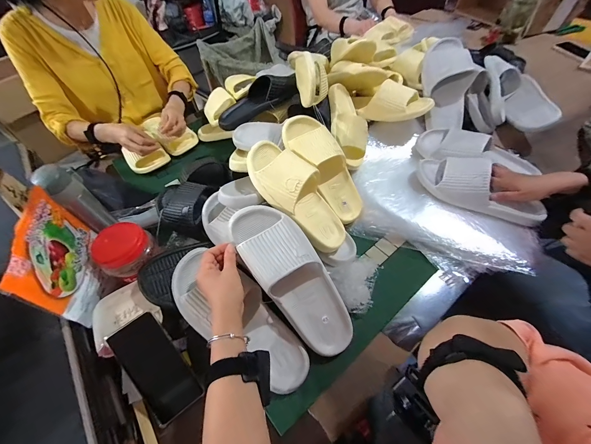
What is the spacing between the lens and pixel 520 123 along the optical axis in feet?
2.320

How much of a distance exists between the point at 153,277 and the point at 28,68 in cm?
78.9

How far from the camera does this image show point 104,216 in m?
0.524

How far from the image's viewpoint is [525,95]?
0.750m

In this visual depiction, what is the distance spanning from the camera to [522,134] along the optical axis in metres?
0.726

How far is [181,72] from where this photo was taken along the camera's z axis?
87.6 cm

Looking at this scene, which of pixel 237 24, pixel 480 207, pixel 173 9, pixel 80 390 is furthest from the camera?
pixel 237 24

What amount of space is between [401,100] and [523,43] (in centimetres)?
91.7

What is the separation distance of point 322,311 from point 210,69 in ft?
4.330

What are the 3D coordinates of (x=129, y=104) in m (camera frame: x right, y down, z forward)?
(-0.562, -0.396, 0.865)

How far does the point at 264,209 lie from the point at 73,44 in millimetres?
824

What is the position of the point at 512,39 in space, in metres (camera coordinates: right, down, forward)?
(0.908, -0.763, 1.071)

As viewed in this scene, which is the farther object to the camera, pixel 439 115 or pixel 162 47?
pixel 162 47

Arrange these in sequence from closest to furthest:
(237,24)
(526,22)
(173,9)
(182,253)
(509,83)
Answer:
(182,253)
(509,83)
(526,22)
(173,9)
(237,24)

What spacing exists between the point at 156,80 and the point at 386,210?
920 mm

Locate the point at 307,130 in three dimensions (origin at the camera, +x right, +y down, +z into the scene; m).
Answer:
(0.024, -0.190, 0.534)

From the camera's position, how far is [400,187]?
607 mm

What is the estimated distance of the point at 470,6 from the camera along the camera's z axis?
121.5 centimetres

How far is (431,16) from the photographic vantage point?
124.2 cm

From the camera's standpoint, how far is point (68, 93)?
0.796 metres

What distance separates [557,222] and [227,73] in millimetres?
1369

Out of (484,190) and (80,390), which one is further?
(484,190)

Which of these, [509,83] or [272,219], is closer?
[272,219]
